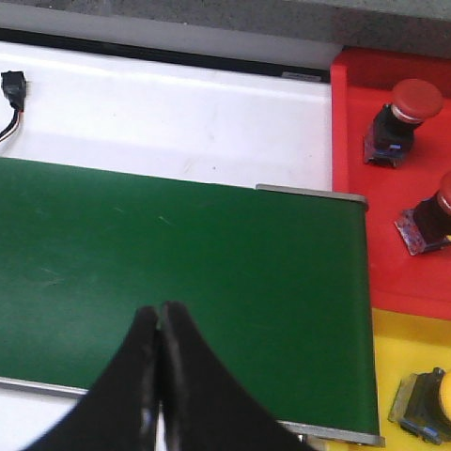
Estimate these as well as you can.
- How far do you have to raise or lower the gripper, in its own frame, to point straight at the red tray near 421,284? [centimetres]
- down by 10.8 cm
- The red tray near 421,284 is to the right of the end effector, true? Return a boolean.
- true
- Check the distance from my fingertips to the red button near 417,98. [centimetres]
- 33.2 cm
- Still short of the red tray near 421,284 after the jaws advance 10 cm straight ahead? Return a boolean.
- true
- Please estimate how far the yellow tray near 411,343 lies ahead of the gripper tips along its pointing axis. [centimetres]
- 19.3 cm
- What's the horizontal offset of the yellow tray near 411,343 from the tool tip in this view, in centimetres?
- right by 18.2 cm
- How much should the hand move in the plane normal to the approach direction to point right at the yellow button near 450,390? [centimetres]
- right by 16.1 cm, down by 11.4 cm
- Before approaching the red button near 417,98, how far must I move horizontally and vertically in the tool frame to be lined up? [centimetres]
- right by 19.3 cm, up by 2.9 cm
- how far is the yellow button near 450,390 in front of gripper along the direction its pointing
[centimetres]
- 11.5 cm
